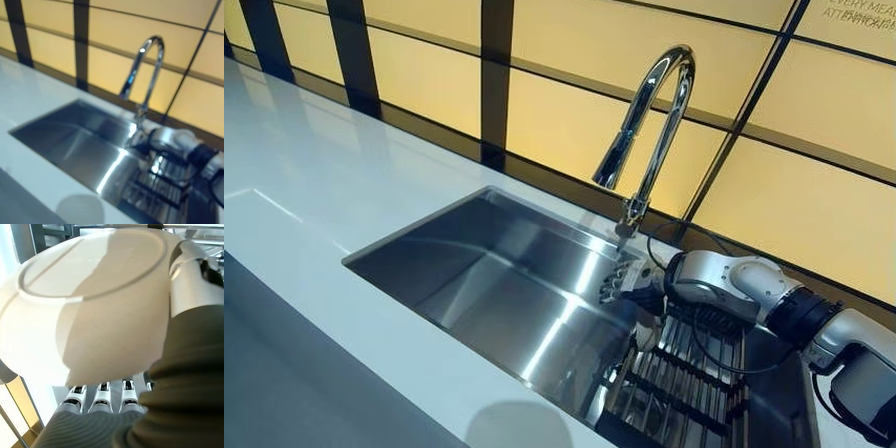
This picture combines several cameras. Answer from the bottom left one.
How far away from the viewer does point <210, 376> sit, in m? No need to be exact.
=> The depth is 0.05 m.
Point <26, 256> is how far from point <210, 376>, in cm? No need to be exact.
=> I get 23 cm.
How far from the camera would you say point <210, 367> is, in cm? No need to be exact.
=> Close to 5 cm.
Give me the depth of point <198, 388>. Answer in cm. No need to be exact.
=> It's about 5 cm away.
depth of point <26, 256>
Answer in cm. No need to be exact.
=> 19 cm.
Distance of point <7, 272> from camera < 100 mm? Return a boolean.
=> false
